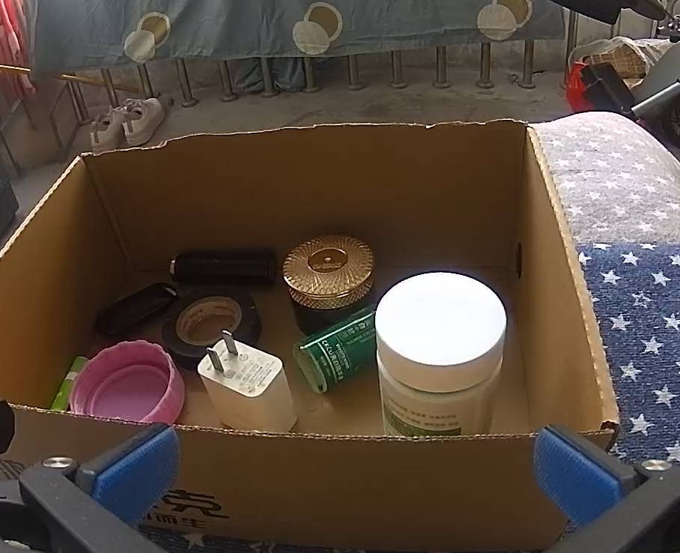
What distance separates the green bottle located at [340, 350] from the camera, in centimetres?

Around 32.9 cm.

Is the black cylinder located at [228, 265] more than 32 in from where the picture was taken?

No.

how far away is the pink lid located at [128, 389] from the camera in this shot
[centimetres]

Around 33.2 cm.

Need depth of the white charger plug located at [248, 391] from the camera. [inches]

Around 11.3 in.

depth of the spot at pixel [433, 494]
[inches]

Around 8.5 in.

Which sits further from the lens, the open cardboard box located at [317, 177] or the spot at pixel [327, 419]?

The open cardboard box located at [317, 177].

